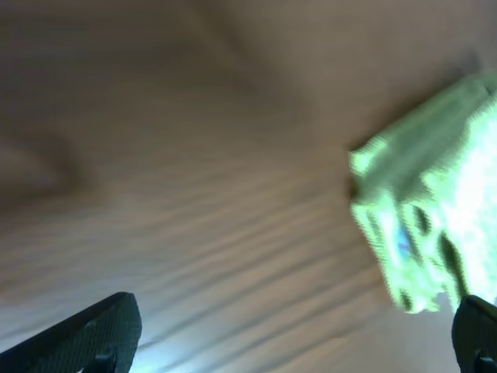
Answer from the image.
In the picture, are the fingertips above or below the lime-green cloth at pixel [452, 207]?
Below.
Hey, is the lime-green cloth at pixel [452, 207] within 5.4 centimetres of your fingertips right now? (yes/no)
No.
